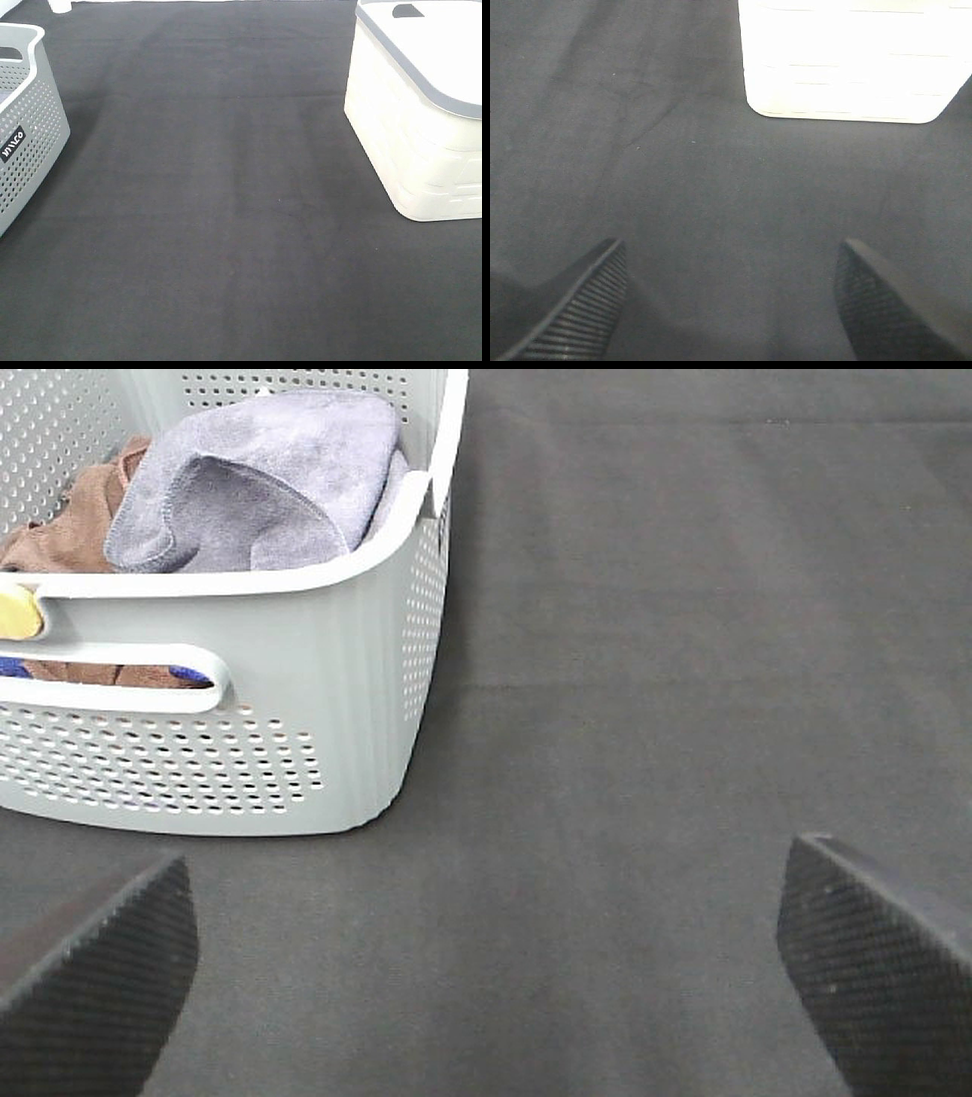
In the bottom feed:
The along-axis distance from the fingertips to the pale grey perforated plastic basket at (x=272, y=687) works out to 176 mm.
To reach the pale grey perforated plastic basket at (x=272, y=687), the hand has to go left.
